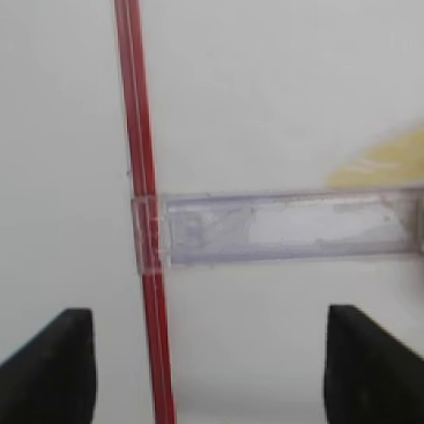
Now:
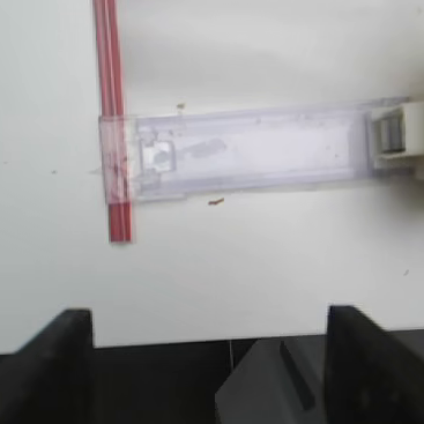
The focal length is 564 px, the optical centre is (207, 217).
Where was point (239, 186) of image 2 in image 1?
out of view
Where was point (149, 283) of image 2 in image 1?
out of view
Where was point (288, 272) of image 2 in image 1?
out of view
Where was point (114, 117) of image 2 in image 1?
out of view
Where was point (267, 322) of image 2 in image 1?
out of view
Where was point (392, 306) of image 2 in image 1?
out of view
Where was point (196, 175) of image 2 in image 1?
out of view
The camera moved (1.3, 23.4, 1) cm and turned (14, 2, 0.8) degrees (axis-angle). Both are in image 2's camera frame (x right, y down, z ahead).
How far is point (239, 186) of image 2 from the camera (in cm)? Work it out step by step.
In image 1: out of view, so can't triangulate
Estimated depth ≈ 25.9 cm
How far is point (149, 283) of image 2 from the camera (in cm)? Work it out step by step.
In image 1: out of view, so can't triangulate
Estimated depth ≈ 26.1 cm
